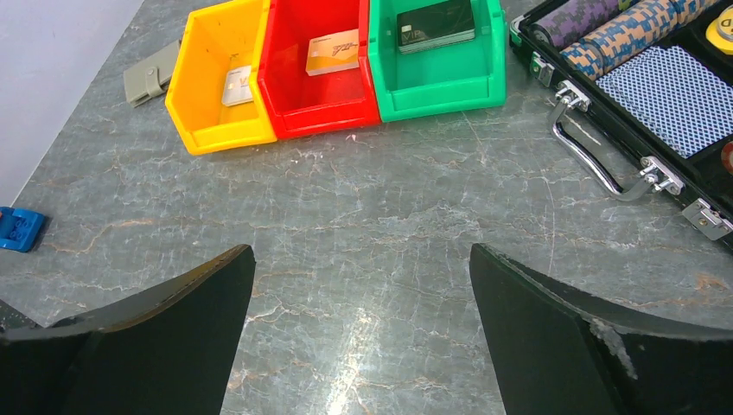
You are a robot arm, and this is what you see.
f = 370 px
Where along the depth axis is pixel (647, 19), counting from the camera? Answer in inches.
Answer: Roughly 12.4 in from the viewpoint.
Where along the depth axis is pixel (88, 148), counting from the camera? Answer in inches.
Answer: Roughly 22.1 in from the viewpoint.
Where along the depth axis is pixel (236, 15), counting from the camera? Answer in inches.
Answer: Roughly 18.2 in from the viewpoint.
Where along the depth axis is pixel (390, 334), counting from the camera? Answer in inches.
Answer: Roughly 13.0 in from the viewpoint.
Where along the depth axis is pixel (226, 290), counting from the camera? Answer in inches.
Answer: Roughly 4.7 in from the viewpoint.
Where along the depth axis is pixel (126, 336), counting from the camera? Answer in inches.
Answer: Roughly 2.8 in from the viewpoint.
